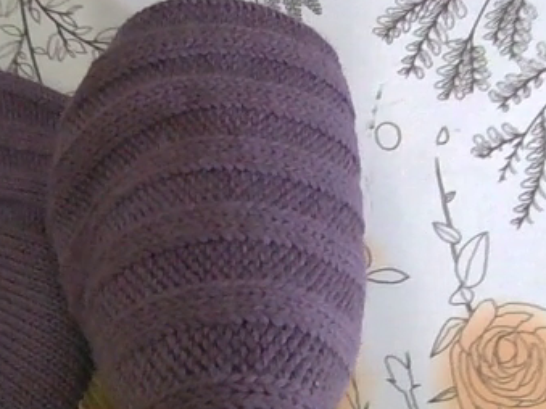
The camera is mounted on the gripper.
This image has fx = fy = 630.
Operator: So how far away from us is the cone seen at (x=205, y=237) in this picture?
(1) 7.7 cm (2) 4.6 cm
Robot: (1)
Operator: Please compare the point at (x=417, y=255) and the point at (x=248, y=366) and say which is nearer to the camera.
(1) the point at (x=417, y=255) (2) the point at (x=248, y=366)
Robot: (2)
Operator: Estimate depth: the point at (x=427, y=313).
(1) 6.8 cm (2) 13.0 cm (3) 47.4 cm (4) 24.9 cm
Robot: (2)
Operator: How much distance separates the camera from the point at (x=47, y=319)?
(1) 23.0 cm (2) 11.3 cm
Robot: (2)
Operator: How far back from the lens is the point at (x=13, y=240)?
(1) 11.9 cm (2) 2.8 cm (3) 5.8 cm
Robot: (1)
